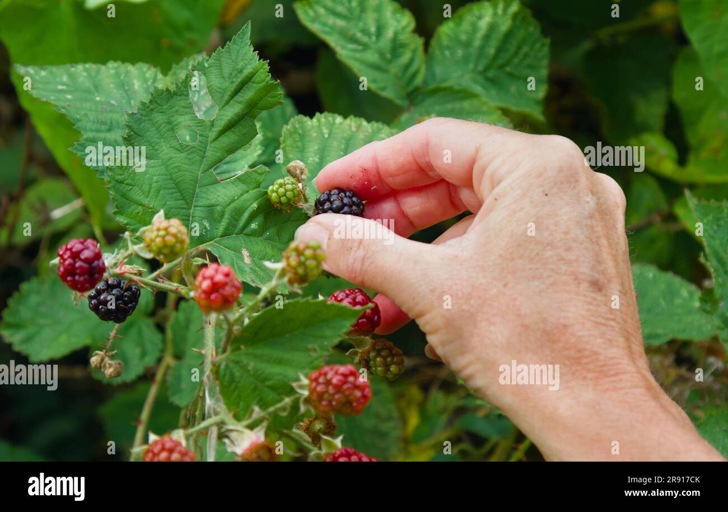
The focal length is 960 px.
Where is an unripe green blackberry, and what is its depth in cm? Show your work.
Location: (382, 359)
Edges: (362, 350), (404, 368)
Apparent span = √((404 − 362)² + (368 − 350)²) = 46 px
Physical span ≈ 1.8 cm
Depth = focal length × physical span ÷ apparent span = 960 × 1.8 ÷ 46 = 37.6 cm
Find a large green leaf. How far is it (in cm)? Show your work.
Location: (199, 159)
Edges: (201, 60), (242, 279)
Apparent span = √((242 − 201)² + (279 − 60)²) = 223 px
Physical span ≈ 9.3 cm
Depth = focal length × physical span ÷ apparent span = 960 × 9.3 ÷ 223 = 40.0 cm
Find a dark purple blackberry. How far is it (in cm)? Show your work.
Location: (113, 299)
Edges: (89, 307), (140, 292)
Apparent span = √((140 − 89)² + (307 − 292)²) = 53 px
Physical span ≈ 2.1 cm
Depth = focal length × physical span ÷ apparent span = 960 × 2.1 ÷ 53 = 38.0 cm
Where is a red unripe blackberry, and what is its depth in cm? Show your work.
Location: (337, 390)
Edges: (308, 385), (371, 395)
Apparent span = √((371 − 308)² + (395 − 385)²) = 64 px
Physical span ≈ 2.2 cm
Depth = focal length × physical span ÷ apparent span = 960 × 2.2 ÷ 64 = 33.0 cm
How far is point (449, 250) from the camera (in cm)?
37.8
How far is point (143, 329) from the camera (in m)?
0.53
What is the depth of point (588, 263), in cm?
37.5
